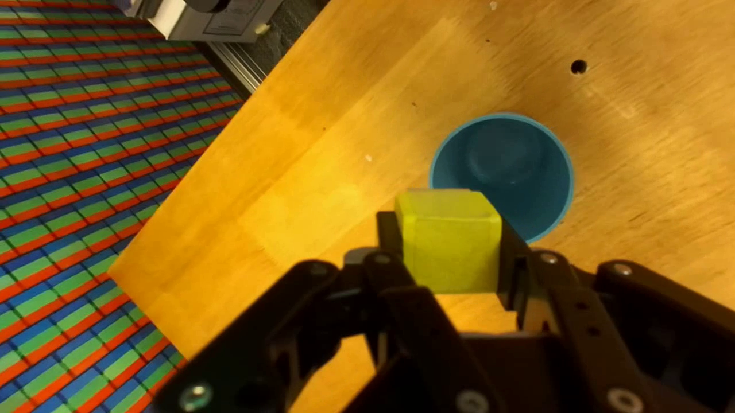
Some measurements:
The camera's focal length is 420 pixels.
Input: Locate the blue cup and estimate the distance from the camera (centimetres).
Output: (533, 195), 28.8 centimetres
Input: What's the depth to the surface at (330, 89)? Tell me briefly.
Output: About 34.1 centimetres.
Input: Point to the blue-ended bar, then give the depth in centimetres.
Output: There isn't a blue-ended bar in this view.
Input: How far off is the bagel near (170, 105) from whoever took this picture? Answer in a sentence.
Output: I can't find the bagel in this picture.
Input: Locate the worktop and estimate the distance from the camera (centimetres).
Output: (299, 201), 38.6 centimetres
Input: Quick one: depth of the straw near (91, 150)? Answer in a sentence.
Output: This photo doesn't show any straw.
